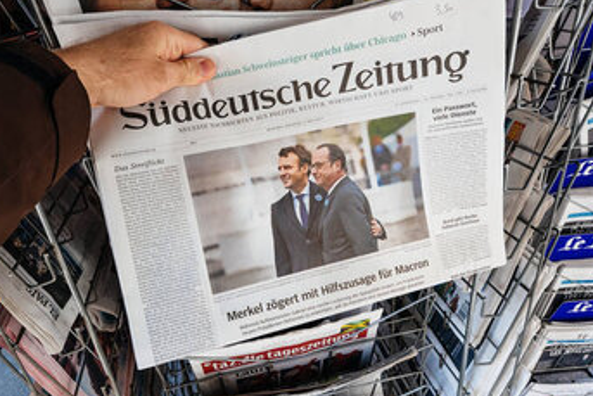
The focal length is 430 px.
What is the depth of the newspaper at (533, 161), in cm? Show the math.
Opposite edges: (527, 109), (508, 232)
Physical size: about 15.2 cm
Apparent size = sqrt((527 - 508)^2 + (232 - 109)^2) = 124 px
Depth = focal length * physical size / apparent size = 430 * 15.2 / 124 = 52.7 cm
